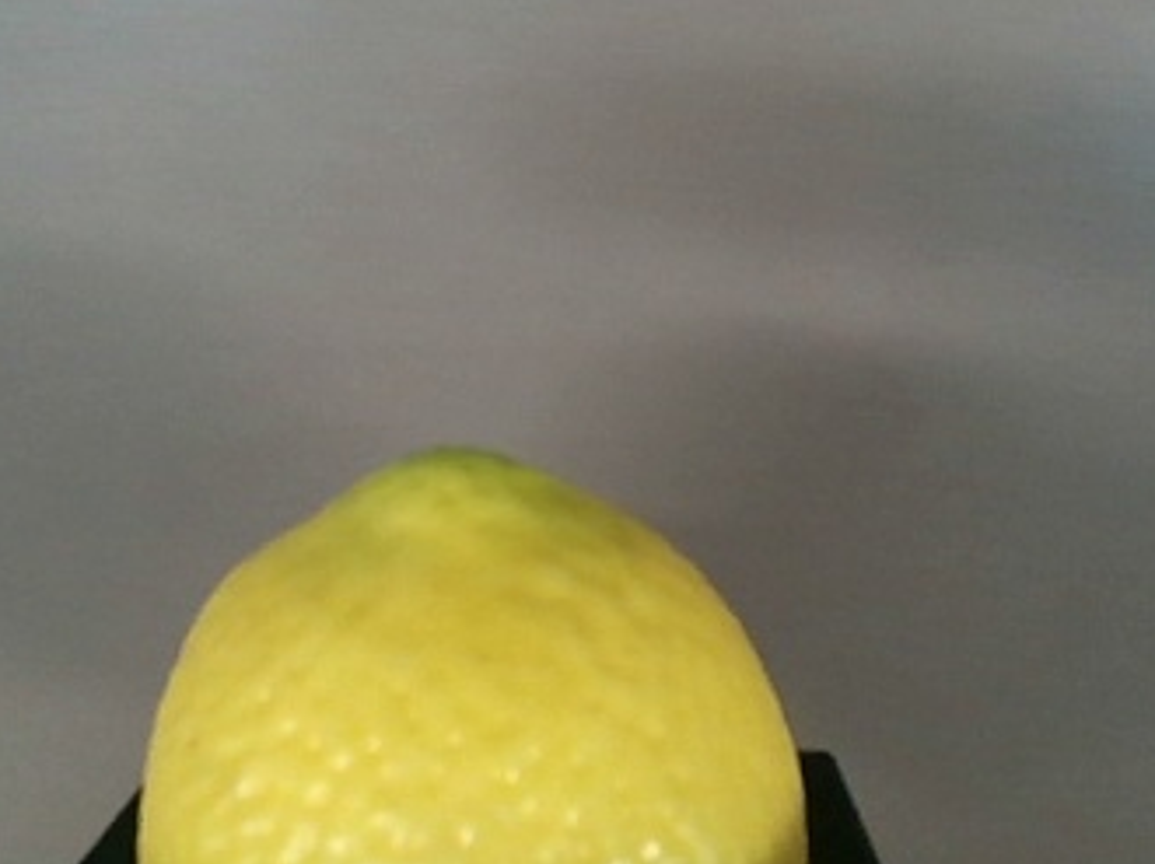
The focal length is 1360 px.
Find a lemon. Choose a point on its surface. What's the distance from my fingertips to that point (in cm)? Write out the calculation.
Where the fingertips would meet: pixel (503, 846), depth ≈ 16.4 cm
Lemon: pixel (474, 788), depth ≈ 10.5 cm
Ahead = object depth - fingertip depth = 10.5 - 16.4 = -5.9 cm
Right of the fingertips ≈ 0.1 cm
Down from the fingertips ≈ -2.7 cm
Distance = √(ahead² + right² + down²) = √((-5.9)² + 0.1² + (-2.7)²) = 6.5 cm
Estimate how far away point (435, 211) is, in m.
0.255
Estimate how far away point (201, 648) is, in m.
0.124
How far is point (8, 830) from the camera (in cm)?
27.6
